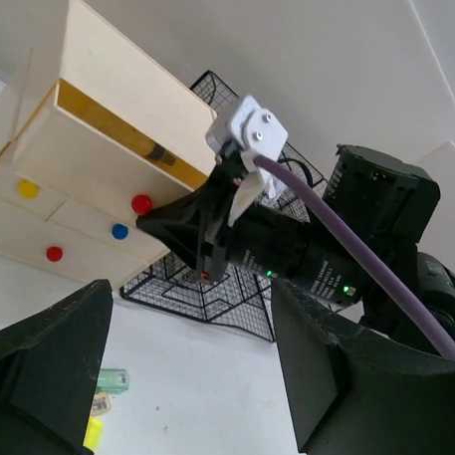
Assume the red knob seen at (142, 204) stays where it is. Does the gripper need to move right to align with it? No.
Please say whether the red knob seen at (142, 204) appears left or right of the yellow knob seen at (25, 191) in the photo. Right.
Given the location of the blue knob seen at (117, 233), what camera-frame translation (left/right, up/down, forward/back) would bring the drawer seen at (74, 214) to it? 0.043 metres right / 0.020 metres down / 0.023 metres forward.
